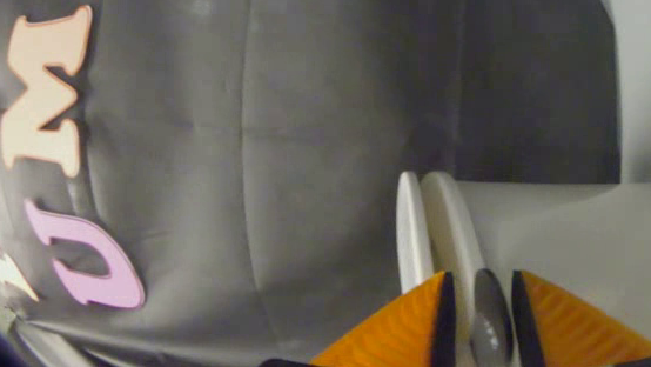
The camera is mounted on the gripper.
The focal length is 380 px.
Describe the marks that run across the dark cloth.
The dark cloth has creases and fold lines running across it.
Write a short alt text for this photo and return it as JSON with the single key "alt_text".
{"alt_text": "Orange gripper fingers near white rounded-edge objects, with cut-out letters on a dark creased cloth"}
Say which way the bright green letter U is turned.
The letter U is pinkish purple rather than bright green, and it is turned on its side.
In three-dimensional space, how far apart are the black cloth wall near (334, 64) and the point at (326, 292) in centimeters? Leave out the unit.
41.8
